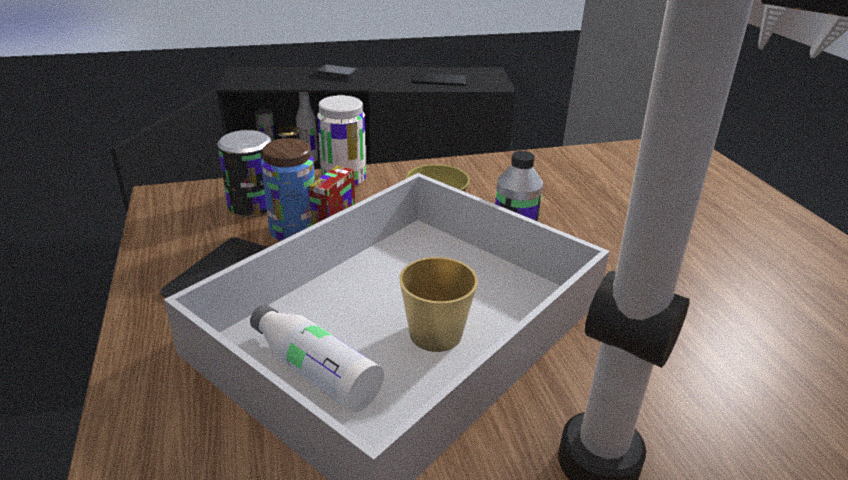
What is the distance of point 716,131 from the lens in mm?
382

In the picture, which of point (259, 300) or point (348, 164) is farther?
point (348, 164)

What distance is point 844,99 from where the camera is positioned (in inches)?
168.54

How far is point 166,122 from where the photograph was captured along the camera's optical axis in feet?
5.318

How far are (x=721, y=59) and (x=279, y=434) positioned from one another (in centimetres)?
48.0

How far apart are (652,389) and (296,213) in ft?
1.616

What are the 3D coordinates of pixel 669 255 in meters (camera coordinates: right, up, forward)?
(0.165, -0.010, 0.431)

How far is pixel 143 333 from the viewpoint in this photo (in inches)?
28.52

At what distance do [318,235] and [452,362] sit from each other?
234mm

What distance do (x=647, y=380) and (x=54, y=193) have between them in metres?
3.044

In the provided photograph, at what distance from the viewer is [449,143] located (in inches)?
76.31

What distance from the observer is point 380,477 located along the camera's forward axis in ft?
1.695

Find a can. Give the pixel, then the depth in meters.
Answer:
[243,172], 0.903 meters

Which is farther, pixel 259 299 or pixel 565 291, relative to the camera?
pixel 259 299

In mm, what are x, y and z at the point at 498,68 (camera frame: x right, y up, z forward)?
(238, 549, 2048)

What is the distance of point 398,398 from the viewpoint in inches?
25.50

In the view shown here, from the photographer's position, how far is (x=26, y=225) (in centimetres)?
266.6

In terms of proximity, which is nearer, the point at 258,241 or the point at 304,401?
the point at 304,401

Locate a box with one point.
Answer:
[332, 193]
